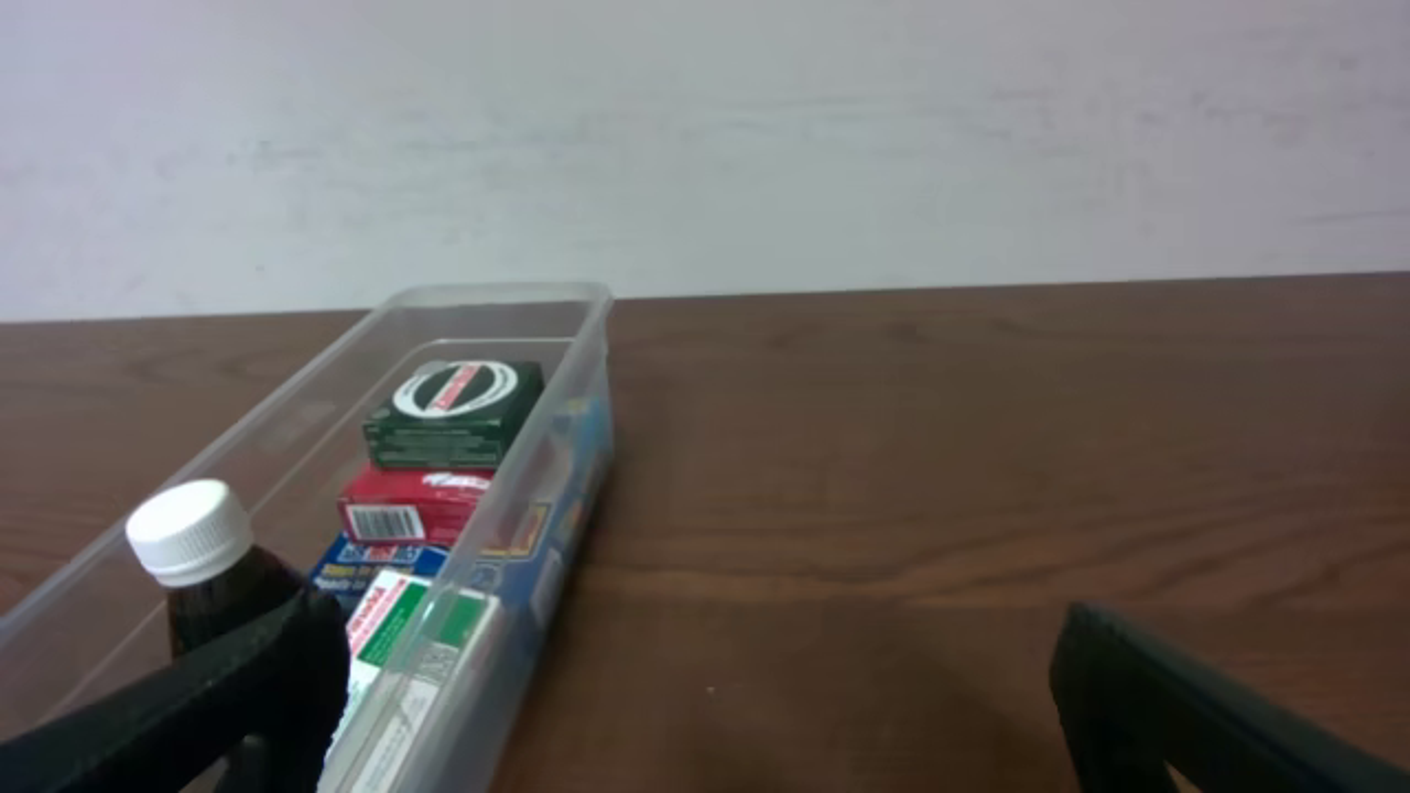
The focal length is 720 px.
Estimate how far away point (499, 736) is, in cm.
26.2
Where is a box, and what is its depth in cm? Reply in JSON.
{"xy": [448, 421], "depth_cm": 29.7}
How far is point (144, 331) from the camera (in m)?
0.647
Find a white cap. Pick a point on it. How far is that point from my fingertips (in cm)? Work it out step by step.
Where the fingertips would meet: pixel (697, 656), depth: about 9.5 cm
White cap: pixel (188, 527), depth: about 21.1 cm
Ahead = object depth - fingertip depth = 21.1 - 9.5 = 11.6 cm
Right of the fingertips: about -15.2 cm
Down from the fingertips: about 0.5 cm
Distance = sqrt(ahead^2 + right^2 + down^2) = sqrt(11.6^2 + (-15.2)^2 + 0.5^2) = 19.1 cm
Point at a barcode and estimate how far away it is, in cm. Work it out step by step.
Location: (380, 520)
Edges: (351, 523), (419, 523)
Size in pixels = 419 - 351 = 68 px
Real size: about 3.1 cm
Distance = focal length * real size / size in pixels = 720 * 3.1 / 68 = 32.8 cm
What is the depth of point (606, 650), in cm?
30.2
